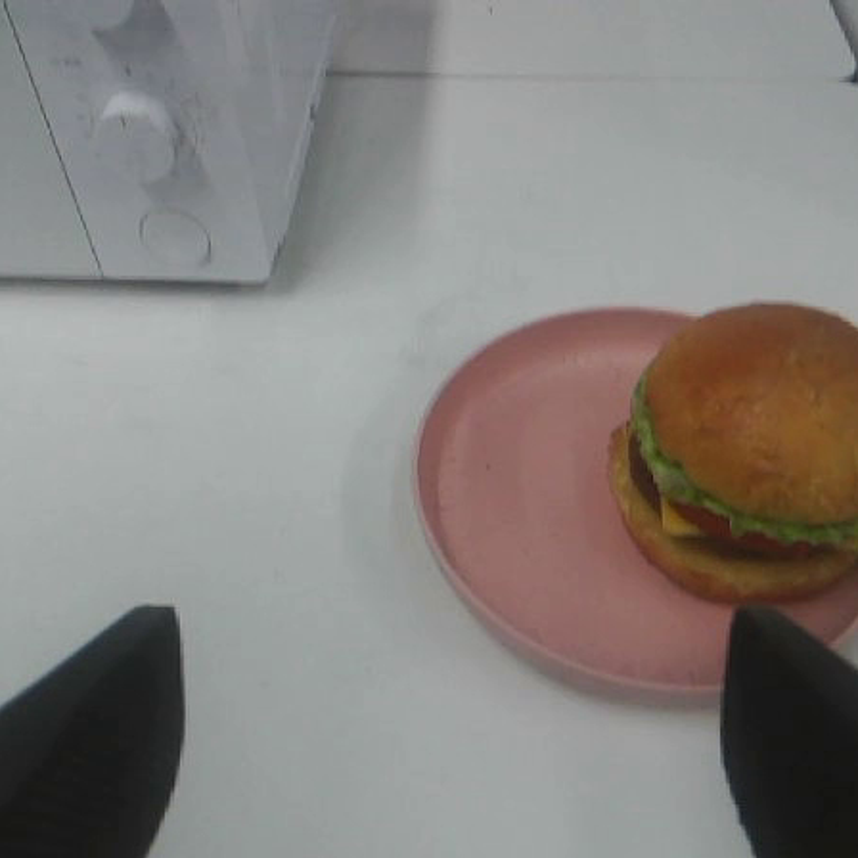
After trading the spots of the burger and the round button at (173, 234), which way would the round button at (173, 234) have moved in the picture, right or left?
Right
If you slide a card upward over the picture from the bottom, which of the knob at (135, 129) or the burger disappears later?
The knob
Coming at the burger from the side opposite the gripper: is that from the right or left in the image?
Right
